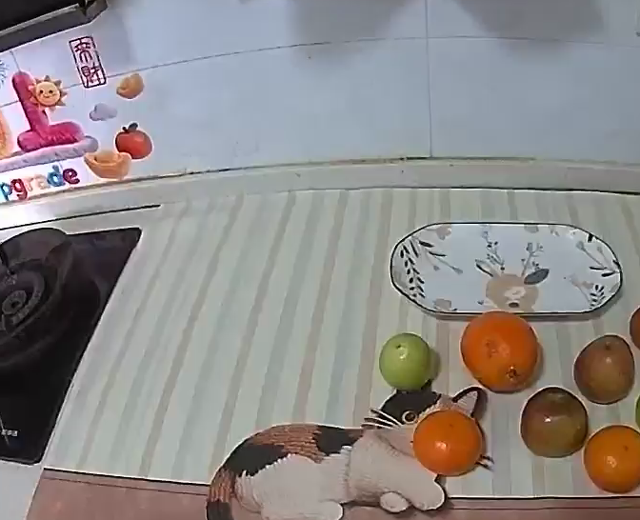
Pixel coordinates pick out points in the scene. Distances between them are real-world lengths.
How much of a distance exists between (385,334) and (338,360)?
2.41 inches

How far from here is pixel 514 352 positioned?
1.738ft

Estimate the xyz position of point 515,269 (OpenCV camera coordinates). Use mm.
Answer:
(235, 7, 682)

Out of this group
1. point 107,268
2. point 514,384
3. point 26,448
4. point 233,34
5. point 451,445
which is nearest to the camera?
point 451,445

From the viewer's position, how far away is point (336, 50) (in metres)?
0.72

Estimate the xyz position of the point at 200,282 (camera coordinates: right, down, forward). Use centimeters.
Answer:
(-15.8, 2.6, 76.2)

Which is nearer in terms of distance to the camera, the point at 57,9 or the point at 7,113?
the point at 57,9

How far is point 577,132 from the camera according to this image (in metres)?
0.74

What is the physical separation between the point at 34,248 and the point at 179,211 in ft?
0.78

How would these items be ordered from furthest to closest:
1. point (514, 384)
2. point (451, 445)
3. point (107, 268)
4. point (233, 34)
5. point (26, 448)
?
point (107, 268)
point (233, 34)
point (26, 448)
point (514, 384)
point (451, 445)

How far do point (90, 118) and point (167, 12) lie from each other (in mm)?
221

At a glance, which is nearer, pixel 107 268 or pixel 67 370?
pixel 67 370

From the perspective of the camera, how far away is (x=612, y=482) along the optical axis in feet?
1.44

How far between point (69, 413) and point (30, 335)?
0.15 meters

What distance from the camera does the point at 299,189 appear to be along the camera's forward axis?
34.39 inches

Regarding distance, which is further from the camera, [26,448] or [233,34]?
[233,34]

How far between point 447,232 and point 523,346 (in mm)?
229

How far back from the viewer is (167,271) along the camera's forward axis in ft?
2.59

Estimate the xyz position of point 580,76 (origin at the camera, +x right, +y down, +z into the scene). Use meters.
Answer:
(0.326, -0.252, 0.686)

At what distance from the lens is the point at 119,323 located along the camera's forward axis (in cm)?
73.5

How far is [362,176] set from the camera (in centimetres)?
84.3

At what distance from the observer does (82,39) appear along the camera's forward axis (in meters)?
0.74

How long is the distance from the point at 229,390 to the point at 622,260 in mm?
508
